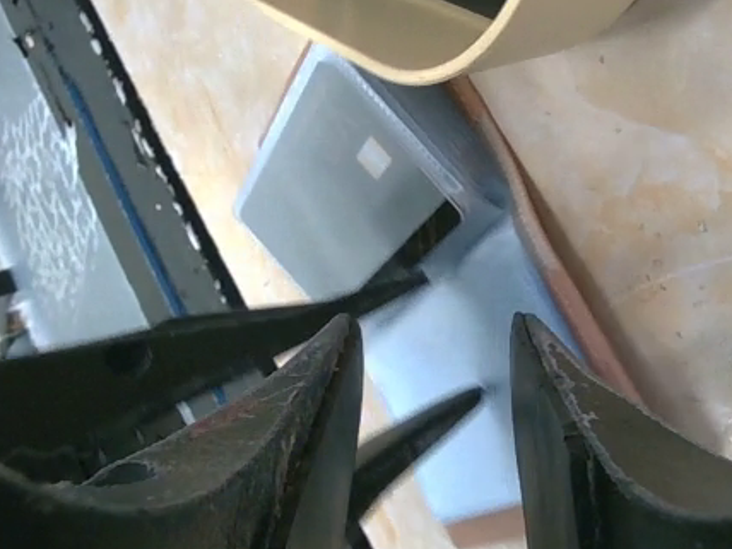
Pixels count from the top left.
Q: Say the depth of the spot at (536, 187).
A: 7.0 inches
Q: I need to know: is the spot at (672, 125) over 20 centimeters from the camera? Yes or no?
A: no
